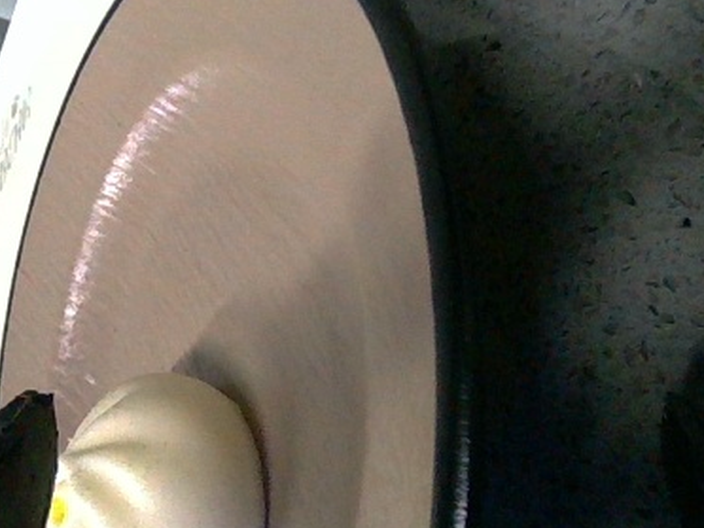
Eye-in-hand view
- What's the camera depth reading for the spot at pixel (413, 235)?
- 3.9 inches
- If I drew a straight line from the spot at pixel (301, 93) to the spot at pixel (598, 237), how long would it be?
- 2.3 inches
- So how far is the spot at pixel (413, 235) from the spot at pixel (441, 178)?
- 0.3 inches
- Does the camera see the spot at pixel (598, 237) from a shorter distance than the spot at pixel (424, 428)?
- No
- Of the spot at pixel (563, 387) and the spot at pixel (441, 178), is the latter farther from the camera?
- No
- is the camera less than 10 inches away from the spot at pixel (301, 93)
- Yes
